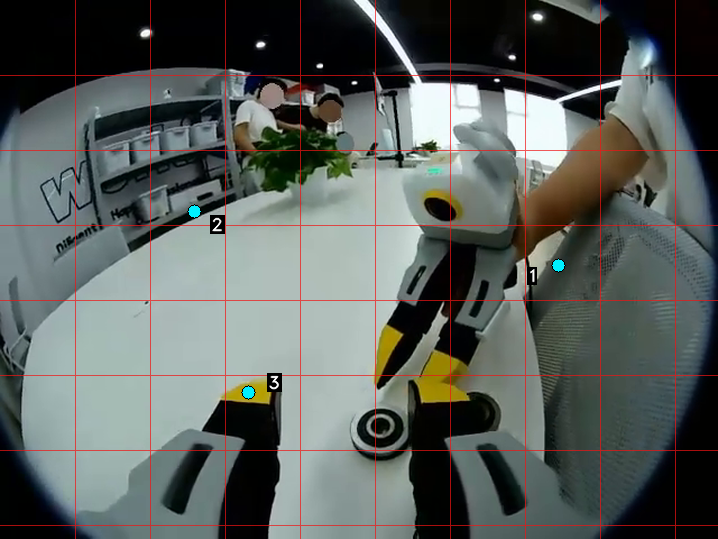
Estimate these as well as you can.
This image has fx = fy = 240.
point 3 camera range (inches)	3.5
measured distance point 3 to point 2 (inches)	101.3
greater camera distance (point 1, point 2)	point 2
